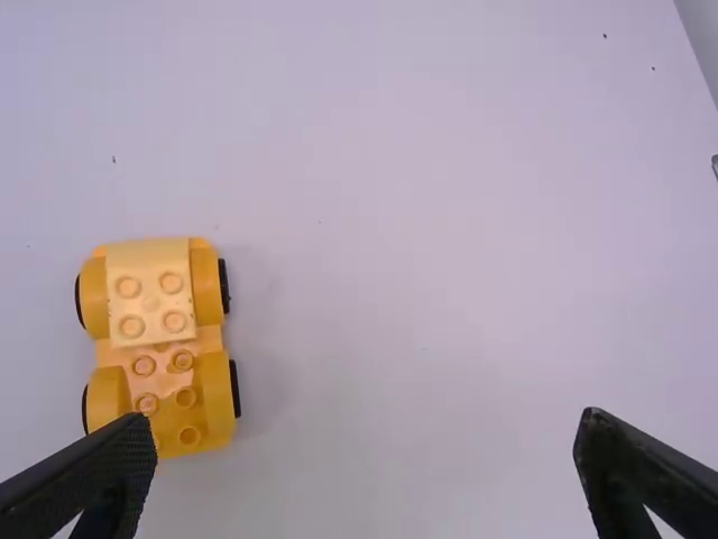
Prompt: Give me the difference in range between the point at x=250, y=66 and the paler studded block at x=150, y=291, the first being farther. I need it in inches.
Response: 2.7

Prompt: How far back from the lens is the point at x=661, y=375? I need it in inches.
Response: 11.3

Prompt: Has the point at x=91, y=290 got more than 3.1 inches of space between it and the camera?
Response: Yes

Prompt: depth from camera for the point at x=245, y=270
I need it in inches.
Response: 8.9

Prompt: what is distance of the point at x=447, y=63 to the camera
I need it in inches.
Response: 11.2

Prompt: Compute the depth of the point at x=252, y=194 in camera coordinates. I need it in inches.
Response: 9.2

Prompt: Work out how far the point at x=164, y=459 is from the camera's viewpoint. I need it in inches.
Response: 7.9

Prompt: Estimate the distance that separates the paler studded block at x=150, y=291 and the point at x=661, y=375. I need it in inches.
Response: 12.1

